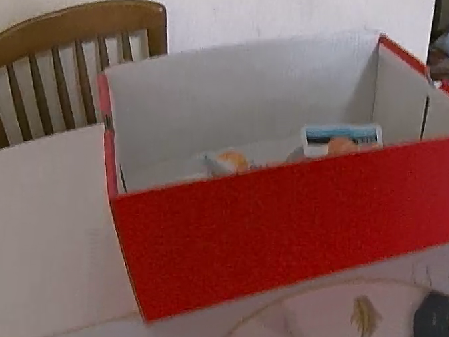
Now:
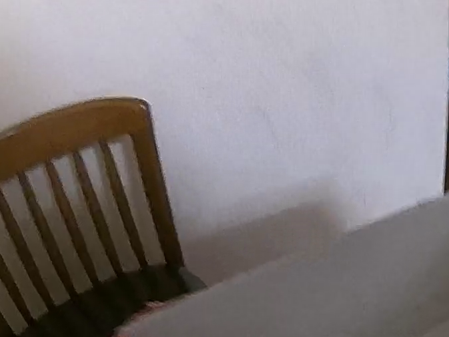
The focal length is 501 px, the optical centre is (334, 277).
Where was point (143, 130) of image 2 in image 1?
[158, 28]
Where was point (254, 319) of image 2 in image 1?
[178, 82]
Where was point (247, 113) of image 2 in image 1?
[246, 30]
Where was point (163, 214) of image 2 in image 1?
hidden
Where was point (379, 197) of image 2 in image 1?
hidden
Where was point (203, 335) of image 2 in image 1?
[147, 84]
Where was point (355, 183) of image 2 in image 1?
hidden
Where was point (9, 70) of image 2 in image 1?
out of view
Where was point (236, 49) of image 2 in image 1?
out of view
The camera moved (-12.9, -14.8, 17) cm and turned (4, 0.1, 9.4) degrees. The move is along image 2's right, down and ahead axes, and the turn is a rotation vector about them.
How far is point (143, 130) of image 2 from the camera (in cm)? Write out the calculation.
Match in image 1: (158, 28)
Lens distortion: too large to triangulate
Depth by eye ≈ 80.5 cm
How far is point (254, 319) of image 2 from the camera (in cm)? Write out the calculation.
Match in image 1: (178, 82)
Lens distortion: too large to triangulate
Depth by eye ≈ 26.6 cm
